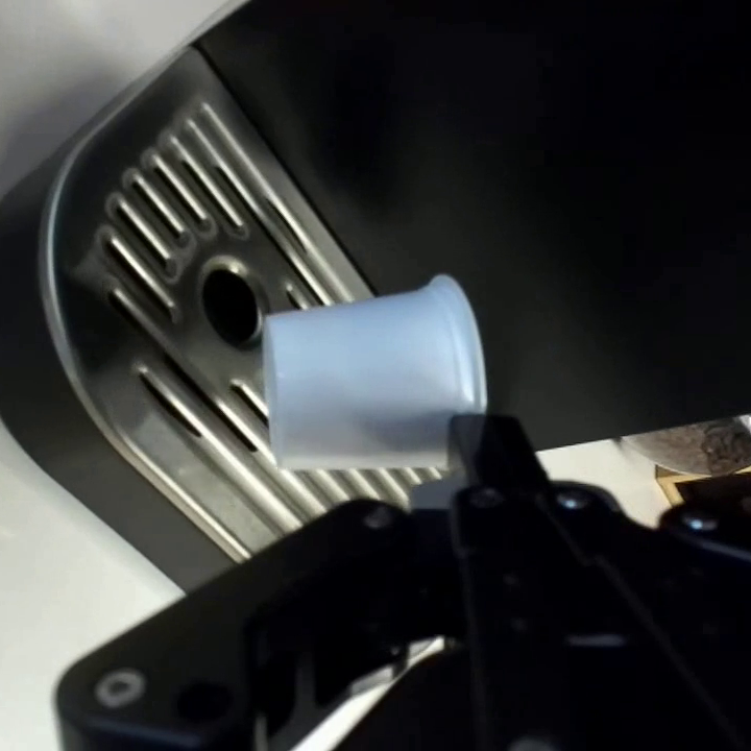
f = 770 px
Question: I'm curious how wide the coffee pod @ column 367, row 380 is.
Answer: about 5.0 cm

Question: I want the one farther from the camera, the coffeemaker @ column 164, row 334 or the coffee pod @ column 367, row 380.
Answer: the coffeemaker

